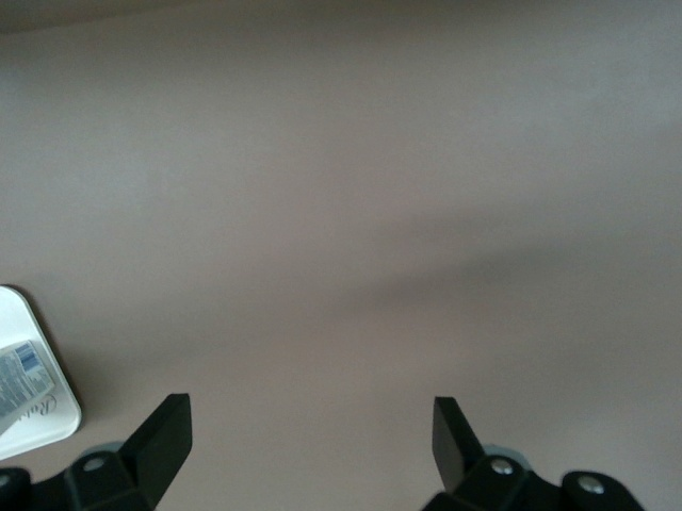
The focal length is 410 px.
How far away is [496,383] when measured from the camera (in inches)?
23.31

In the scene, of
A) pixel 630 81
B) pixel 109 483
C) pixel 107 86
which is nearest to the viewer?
pixel 109 483

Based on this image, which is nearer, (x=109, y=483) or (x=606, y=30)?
(x=109, y=483)

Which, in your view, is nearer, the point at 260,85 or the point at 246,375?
the point at 260,85

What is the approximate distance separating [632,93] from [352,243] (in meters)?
0.416

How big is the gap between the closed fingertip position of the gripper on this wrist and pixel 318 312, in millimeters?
392

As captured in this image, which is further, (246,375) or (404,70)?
(246,375)

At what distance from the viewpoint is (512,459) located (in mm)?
107

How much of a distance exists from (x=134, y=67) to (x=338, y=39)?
0.245 m

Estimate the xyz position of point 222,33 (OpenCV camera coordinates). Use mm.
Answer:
(-144, -267, 487)

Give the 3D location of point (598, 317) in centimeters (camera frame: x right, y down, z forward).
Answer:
(36.5, 8.7, 58.6)

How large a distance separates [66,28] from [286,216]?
33.2 centimetres

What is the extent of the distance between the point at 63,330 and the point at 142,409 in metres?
0.147

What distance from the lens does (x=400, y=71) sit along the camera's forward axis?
509 mm

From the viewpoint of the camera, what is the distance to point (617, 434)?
62.3 centimetres

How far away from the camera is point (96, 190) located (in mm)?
507

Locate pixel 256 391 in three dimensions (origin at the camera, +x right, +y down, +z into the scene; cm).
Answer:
(-12.0, 18.5, 56.8)

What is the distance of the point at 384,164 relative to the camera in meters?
0.527

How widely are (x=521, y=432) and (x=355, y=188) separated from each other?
1.435ft

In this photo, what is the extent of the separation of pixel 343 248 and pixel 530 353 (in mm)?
310

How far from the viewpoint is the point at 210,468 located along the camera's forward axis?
58.4 cm

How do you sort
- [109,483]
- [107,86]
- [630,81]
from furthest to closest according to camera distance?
[630,81] → [107,86] → [109,483]

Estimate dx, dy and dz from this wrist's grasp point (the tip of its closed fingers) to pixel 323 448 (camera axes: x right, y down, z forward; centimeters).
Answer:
(-1.8, 21.6, 42.7)

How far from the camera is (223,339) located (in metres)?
0.552

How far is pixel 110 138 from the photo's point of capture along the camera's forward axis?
49.8 cm

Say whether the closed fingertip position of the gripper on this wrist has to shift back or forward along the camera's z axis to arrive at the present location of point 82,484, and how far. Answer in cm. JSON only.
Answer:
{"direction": "back", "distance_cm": 6.5}

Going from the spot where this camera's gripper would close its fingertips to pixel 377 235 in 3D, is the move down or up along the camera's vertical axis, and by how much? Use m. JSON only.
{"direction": "up", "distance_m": 0.088}
